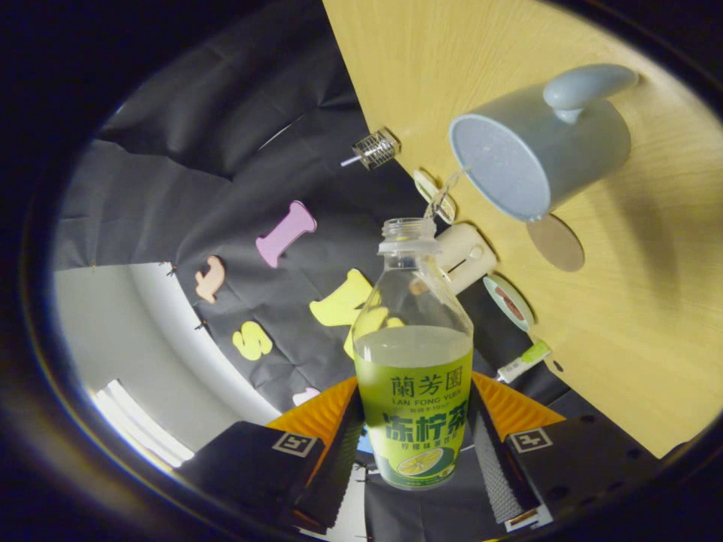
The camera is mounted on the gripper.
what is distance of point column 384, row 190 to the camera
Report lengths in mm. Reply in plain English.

From the viewpoint of this photo, point column 384, row 190 is 767 mm away.

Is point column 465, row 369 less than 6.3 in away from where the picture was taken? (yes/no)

Yes.

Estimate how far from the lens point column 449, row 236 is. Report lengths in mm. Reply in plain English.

Relative to the camera, point column 449, row 236 sits at a depth of 477 mm.

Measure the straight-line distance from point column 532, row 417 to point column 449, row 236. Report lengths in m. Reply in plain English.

The segment joining point column 532, row 417 and point column 449, row 236 has a length of 0.458 m.

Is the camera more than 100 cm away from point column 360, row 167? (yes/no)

No.

